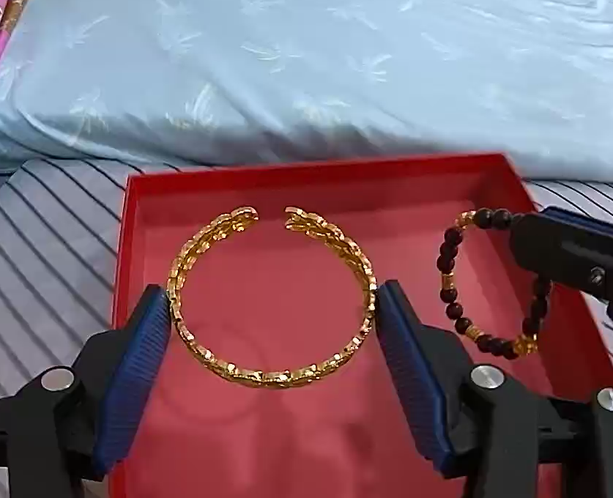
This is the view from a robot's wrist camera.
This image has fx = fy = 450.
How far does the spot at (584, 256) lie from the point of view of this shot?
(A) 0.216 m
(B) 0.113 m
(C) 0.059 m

B

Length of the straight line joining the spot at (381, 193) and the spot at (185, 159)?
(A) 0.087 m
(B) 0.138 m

B

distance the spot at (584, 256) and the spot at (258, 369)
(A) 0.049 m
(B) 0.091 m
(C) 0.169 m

C

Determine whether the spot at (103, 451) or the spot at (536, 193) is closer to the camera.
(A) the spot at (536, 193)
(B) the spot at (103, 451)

B

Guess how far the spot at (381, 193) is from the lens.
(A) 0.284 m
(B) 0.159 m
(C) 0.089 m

A

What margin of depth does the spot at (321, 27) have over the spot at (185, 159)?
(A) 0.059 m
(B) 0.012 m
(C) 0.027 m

A

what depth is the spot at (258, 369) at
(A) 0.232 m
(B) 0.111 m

A

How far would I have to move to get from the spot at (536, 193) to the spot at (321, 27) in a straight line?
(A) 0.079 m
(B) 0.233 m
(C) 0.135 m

B

